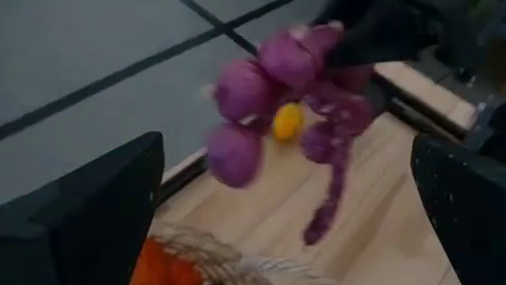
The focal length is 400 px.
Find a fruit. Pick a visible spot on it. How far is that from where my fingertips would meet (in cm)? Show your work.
Where the fingertips would meet: at (295, 155), depth ≈ 11.0 cm
Fruit: at (187, 281), depth ≈ 46.8 cm
Forward = object depth - fingertip depth = 46.8 - 11.0 = 35.8 cm
Right of the fingertips ≈ -9.5 cm
Down from the fingertips ≈ 21.4 cm
Total distance = √(forward² + right² + down²) = √(35.8² + (-9.5)² + 21.4²) = 42.8 cm
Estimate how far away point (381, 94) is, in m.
0.772
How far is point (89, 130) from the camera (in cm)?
167.9
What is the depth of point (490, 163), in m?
0.085
